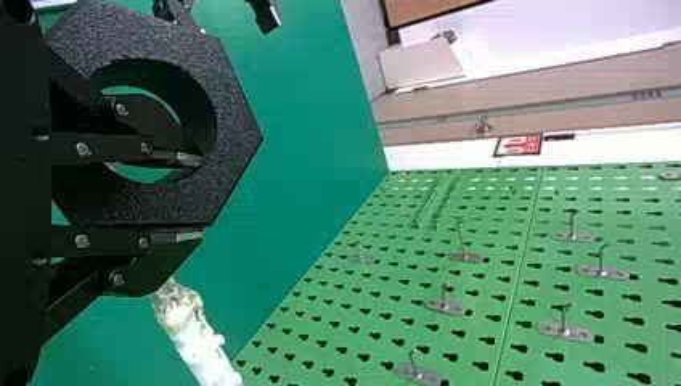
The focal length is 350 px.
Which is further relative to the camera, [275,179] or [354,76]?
[354,76]

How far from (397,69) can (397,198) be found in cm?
187.3

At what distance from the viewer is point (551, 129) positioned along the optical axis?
1.60 meters

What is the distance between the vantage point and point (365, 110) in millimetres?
1158

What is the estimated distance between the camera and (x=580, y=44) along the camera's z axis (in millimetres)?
2219

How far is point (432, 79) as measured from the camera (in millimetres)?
2572

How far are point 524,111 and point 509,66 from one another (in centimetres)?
51.3

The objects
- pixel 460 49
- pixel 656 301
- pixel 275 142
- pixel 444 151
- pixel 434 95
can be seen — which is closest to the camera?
pixel 656 301

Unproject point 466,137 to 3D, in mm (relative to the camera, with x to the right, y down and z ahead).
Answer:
(650, -307, 1811)

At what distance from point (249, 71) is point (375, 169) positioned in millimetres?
562

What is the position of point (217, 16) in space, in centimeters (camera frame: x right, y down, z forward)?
(-26.2, -37.7, 72.3)

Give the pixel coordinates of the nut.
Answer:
[233, 127]

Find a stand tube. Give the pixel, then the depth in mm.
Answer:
(196, 338), 343 mm

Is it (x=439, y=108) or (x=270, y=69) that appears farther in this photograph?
(x=439, y=108)

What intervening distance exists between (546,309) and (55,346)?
0.79m

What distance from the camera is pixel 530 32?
2.35 metres

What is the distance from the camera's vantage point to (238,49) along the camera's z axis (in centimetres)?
76.1

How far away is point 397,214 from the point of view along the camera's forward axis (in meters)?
1.03

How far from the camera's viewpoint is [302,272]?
2.996ft
